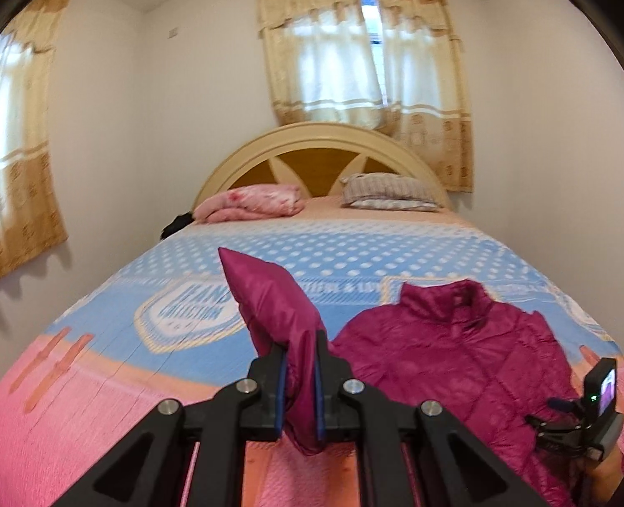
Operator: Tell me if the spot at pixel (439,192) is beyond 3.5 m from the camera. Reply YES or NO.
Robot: NO
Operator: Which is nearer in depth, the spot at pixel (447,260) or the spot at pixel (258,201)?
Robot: The spot at pixel (447,260)
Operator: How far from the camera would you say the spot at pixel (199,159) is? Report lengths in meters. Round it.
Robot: Around 1.7 m
